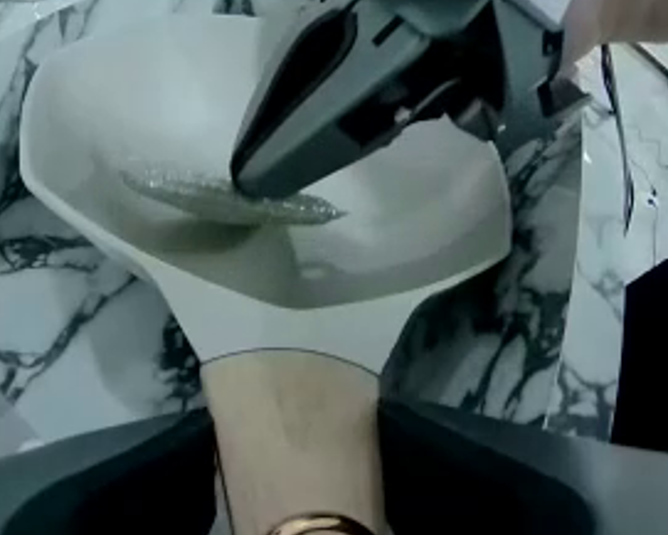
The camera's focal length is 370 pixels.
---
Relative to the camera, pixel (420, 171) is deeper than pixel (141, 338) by 6.8cm.
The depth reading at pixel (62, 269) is 22.9cm.
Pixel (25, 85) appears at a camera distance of 18.6cm.
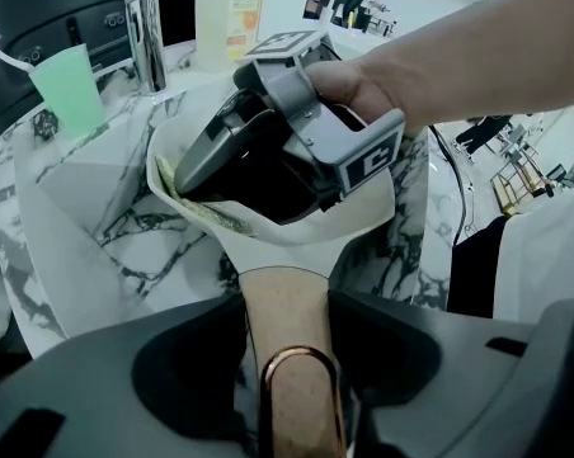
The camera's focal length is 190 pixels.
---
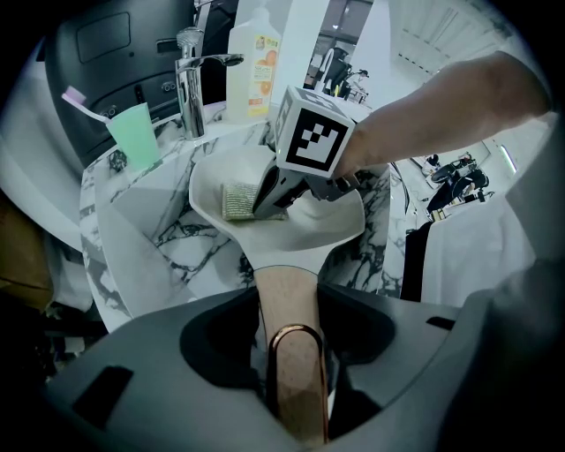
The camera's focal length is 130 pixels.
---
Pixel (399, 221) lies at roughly 13.7cm from the camera.
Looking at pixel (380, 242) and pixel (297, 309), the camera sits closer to pixel (297, 309).
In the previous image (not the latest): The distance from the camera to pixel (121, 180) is 21.4cm.
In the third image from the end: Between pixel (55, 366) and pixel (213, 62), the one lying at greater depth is pixel (213, 62).
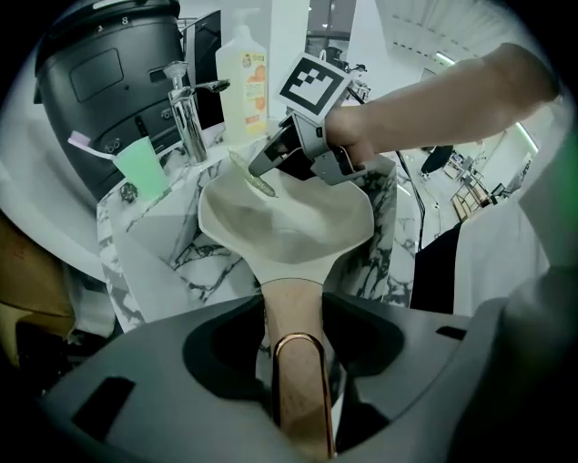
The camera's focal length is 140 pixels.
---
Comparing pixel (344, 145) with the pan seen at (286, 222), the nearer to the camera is pixel (344, 145).
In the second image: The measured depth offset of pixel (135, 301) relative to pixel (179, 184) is 5.2cm.
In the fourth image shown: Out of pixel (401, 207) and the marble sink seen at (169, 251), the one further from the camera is the marble sink seen at (169, 251).
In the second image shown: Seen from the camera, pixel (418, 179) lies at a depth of 17.5cm.
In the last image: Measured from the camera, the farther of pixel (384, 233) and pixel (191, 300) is pixel (191, 300).
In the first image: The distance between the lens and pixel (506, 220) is 20.6cm.
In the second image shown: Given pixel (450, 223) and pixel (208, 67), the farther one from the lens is pixel (208, 67).
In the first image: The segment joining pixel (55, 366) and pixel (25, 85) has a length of 19.5cm.
